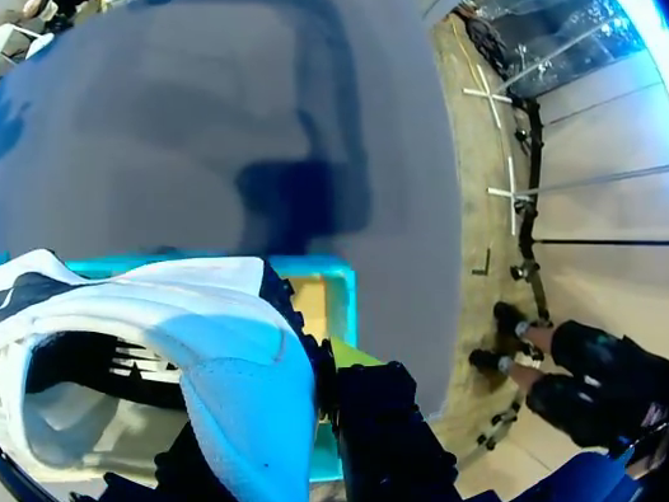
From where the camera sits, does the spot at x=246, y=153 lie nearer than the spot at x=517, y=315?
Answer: Yes
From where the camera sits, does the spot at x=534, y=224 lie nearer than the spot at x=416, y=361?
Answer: No
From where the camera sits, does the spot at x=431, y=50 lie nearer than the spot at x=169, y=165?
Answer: No
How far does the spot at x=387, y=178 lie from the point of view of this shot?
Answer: Approximately 40.9 cm
